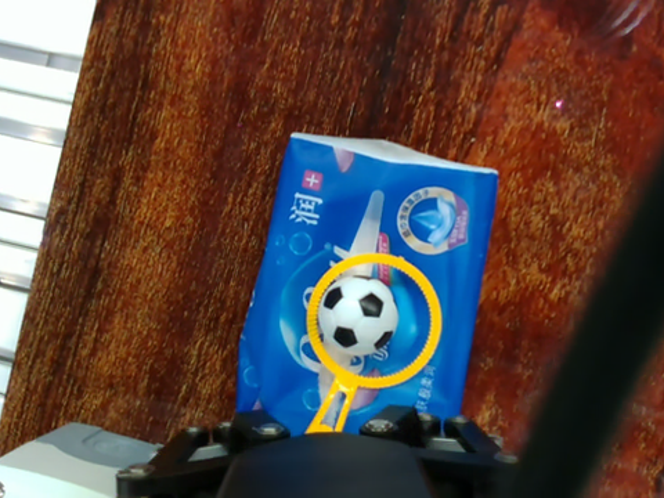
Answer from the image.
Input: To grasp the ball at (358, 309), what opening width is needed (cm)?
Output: Probably around 3.4 cm.
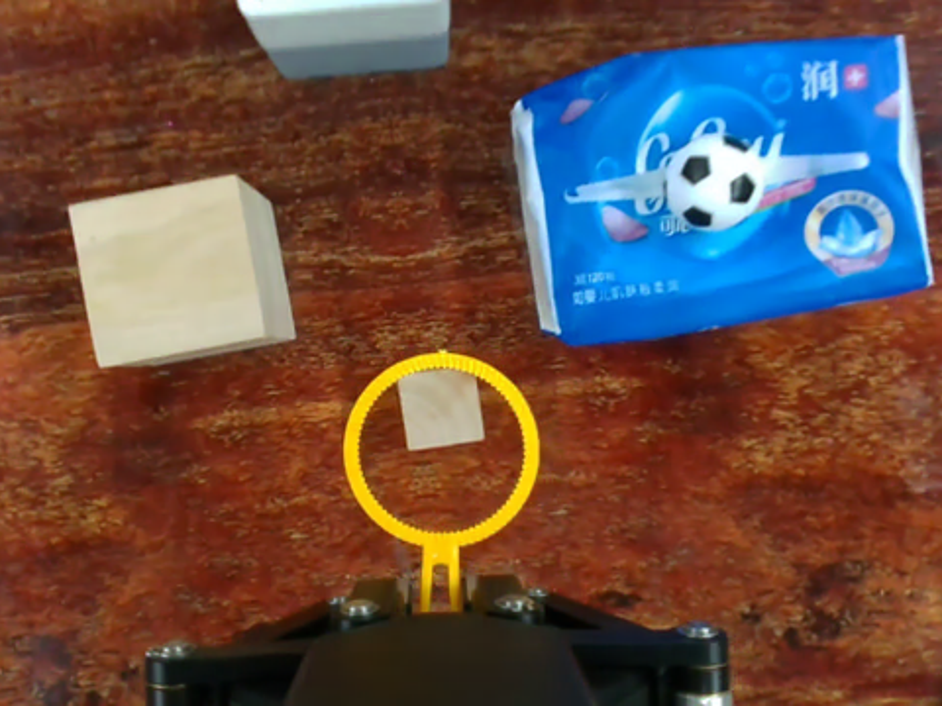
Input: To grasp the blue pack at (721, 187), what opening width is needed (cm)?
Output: Probably around 10.3 cm.
